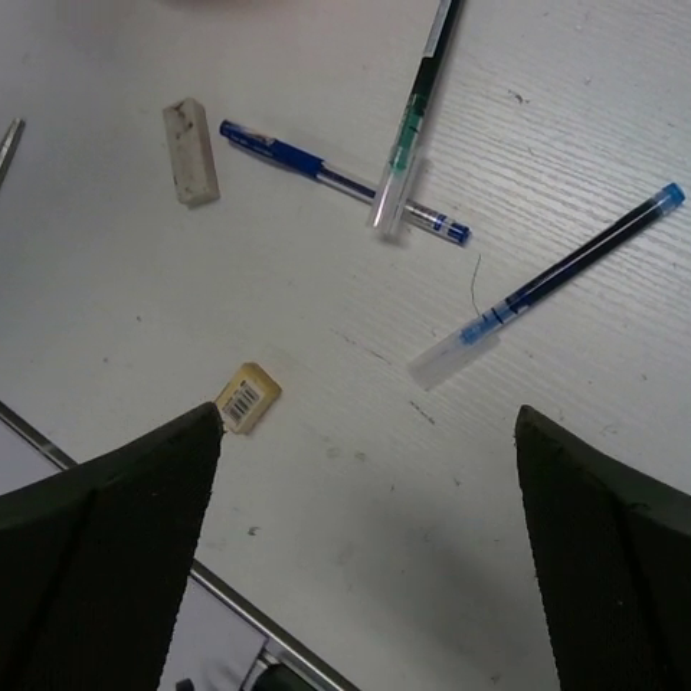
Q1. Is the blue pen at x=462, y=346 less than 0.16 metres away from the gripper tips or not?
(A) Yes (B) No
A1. (A) Yes

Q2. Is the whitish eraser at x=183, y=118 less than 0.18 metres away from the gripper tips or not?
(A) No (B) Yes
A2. (A) No

